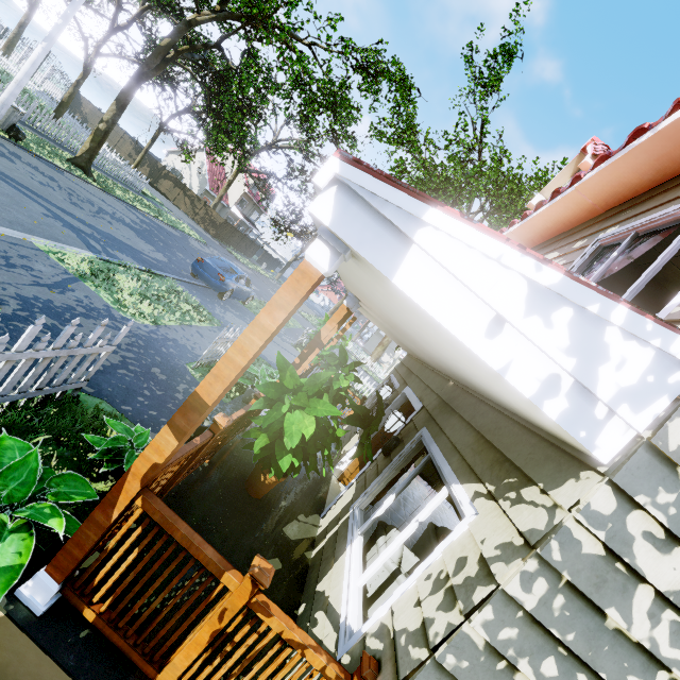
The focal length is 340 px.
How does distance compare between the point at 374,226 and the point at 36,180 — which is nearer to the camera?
the point at 374,226

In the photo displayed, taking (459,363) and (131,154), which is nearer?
(459,363)

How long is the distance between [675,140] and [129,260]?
12042 millimetres

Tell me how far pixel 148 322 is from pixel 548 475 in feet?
25.5

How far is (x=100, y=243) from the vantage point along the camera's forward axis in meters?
9.80

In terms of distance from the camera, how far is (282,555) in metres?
3.82

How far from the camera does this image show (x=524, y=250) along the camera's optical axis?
1629 mm

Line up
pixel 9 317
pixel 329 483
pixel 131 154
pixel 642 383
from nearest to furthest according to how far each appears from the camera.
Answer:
pixel 642 383 → pixel 9 317 → pixel 329 483 → pixel 131 154

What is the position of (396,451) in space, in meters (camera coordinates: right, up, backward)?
(0.73, -1.43, -4.39)

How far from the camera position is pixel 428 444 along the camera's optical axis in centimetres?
370

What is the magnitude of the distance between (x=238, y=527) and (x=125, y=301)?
5.87 meters

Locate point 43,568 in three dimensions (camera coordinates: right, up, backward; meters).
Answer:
(-1.78, -1.37, -2.04)

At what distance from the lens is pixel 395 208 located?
1684 mm

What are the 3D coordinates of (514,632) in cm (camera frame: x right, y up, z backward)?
(87, -145, -169)

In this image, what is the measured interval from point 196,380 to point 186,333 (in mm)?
2244

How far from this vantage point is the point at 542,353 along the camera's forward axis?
167cm

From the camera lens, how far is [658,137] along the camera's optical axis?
10.6 ft

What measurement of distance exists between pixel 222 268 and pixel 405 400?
1209 cm

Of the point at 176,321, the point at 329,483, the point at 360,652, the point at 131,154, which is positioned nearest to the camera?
the point at 360,652

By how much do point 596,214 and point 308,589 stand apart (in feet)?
19.0

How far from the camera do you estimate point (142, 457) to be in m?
1.95

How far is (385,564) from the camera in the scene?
150 inches

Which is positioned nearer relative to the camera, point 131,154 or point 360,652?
point 360,652
